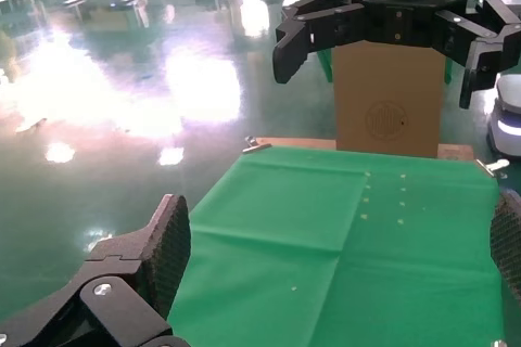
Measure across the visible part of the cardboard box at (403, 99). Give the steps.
Physical span ~ 38.4 cm
Edges: (334, 94), (442, 103)
Span in pixels = sqrt((442 - 334)**2 + (103 - 94)**2) = 108 px
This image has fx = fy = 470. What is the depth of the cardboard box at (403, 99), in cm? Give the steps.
Depth = focal length * physical span / span in pixels = 470 * 38.4 / 108 = 167.1 cm
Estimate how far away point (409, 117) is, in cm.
171.4
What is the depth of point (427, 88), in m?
1.642
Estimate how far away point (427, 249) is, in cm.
79.9
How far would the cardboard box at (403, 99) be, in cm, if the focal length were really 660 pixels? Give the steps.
Depth = focal length * physical span / span in pixels = 660 * 38.4 / 108 = 234.7 cm
